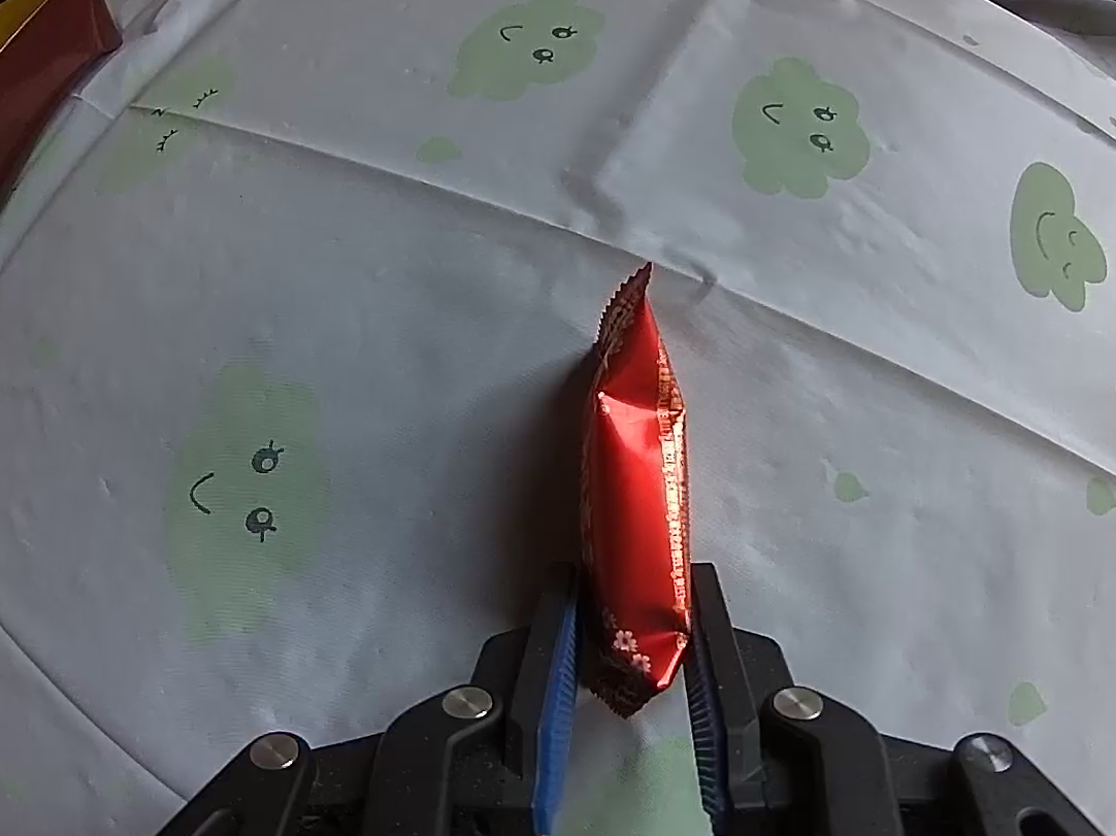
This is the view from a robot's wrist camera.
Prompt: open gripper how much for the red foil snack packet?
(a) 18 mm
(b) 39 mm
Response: a

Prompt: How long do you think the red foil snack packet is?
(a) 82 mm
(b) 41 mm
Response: a

